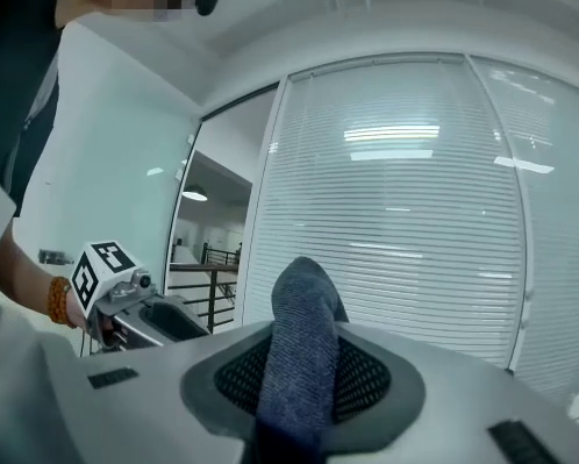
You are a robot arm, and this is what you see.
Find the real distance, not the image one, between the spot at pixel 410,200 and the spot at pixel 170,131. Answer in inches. ~67.0 inches
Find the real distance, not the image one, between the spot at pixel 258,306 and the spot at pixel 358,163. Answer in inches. ~28.7 inches
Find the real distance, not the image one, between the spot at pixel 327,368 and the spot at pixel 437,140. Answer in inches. ~32.5 inches
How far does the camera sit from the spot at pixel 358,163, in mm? ~649 millimeters
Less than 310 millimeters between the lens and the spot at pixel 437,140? No
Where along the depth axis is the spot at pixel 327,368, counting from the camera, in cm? ~6.3 centimeters
